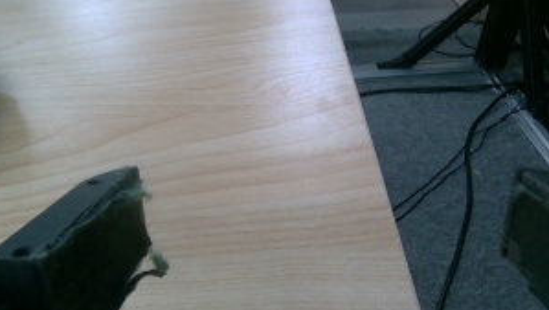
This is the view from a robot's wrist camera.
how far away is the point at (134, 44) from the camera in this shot 26 cm
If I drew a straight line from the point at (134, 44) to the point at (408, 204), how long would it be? 84 cm
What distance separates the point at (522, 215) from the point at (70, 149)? 19 cm
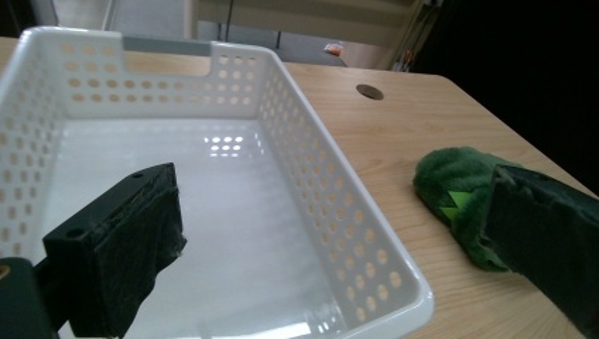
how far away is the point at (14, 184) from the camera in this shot 19 cm
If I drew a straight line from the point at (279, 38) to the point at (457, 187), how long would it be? 224 cm
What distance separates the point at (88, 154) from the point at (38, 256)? 10 cm
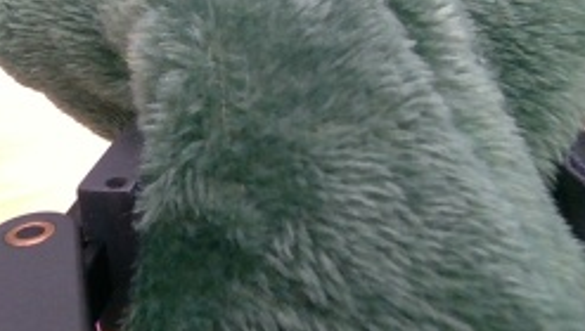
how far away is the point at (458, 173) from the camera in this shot 6 cm
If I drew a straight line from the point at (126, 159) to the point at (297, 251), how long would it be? 4 cm
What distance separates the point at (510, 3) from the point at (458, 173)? 3 cm
